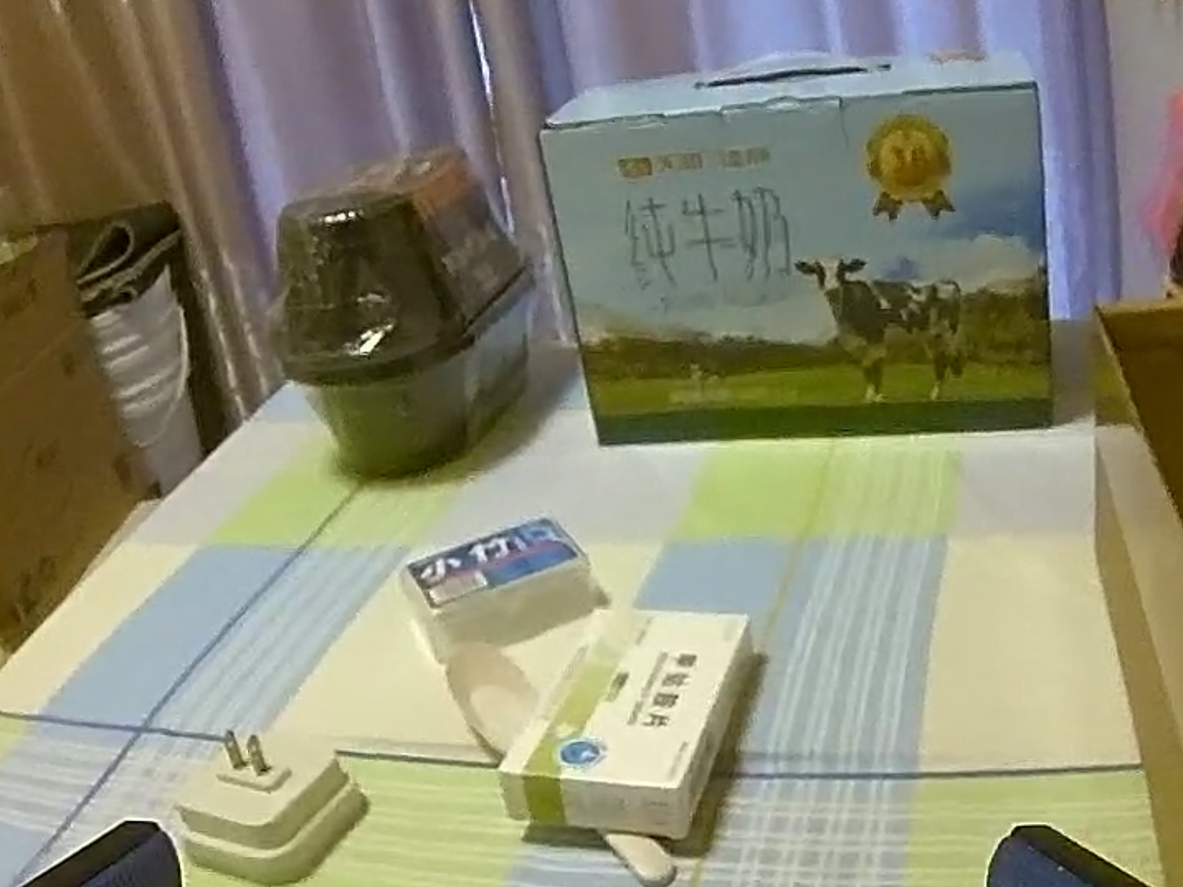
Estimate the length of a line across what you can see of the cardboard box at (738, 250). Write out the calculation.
Actual span: about 27.4 cm
Edges: (560, 259), (1044, 237)
Span in pixels = sqrt((1044 - 560)^2 + (259 - 237)^2) = 484 px
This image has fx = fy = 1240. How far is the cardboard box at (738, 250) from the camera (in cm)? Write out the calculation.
Distance from the camera = focal length * actual span / span in pixels = 1240 * 27.4 / 484 = 70.2 cm
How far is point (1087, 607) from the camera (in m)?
0.531
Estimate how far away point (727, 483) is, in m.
0.699
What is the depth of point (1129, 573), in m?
0.443
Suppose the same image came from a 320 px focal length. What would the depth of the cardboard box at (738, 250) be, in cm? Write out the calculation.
Distance from the camera = focal length * actual span / span in pixels = 320 * 27.4 / 484 = 18.1 cm
